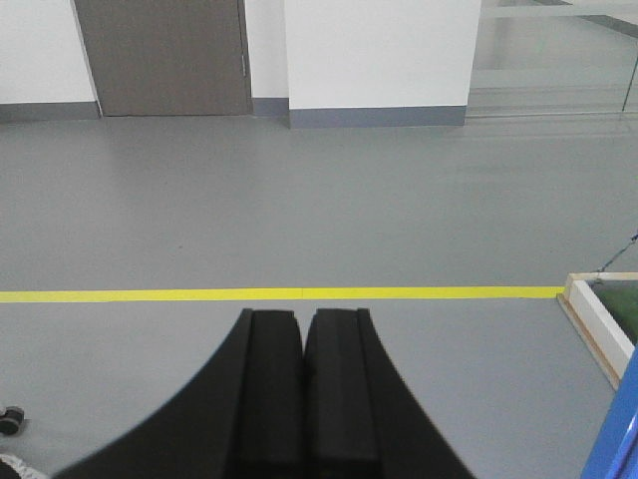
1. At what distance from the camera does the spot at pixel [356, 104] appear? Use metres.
2.66 m
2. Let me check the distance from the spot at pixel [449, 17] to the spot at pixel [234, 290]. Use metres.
1.75 m
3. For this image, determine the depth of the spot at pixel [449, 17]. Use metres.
2.42 m
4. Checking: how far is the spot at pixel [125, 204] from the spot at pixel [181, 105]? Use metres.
1.08 m
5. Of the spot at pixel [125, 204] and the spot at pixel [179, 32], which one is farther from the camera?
the spot at pixel [179, 32]
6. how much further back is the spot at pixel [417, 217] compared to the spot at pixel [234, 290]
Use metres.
0.34 m
